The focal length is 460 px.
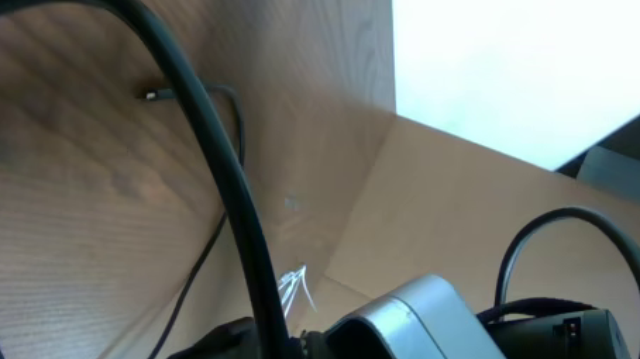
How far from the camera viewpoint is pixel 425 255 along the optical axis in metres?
1.027

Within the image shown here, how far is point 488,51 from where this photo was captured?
2.233ft

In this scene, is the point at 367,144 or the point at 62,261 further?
the point at 367,144

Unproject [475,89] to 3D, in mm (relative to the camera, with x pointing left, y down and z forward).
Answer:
(-266, -155, 813)

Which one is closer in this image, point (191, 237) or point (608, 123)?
point (191, 237)

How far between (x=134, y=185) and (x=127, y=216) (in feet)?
0.067

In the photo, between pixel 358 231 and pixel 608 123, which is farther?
pixel 358 231

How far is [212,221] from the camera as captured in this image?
37.8 centimetres

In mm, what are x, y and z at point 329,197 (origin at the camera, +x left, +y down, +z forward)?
(-14, 31, 772)

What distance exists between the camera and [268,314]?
76 millimetres

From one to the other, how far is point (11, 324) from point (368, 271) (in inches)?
34.70

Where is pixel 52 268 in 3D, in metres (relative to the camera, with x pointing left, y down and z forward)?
(0.134, 0.045, 0.219)

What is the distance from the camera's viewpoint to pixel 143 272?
303 mm

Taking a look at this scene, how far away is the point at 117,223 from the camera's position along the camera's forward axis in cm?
25.6

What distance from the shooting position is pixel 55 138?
0.190 metres

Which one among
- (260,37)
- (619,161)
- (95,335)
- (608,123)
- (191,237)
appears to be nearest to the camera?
(95,335)

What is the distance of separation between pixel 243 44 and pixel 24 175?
17.1 centimetres

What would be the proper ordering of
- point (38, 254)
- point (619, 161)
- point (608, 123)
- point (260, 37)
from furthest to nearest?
point (619, 161) → point (608, 123) → point (260, 37) → point (38, 254)

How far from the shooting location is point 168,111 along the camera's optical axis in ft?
0.852

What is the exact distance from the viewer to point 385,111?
964 millimetres

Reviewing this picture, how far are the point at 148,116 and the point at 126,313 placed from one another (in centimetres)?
14.6

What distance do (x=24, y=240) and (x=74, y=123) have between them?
5.7 cm

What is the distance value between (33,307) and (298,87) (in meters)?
0.294
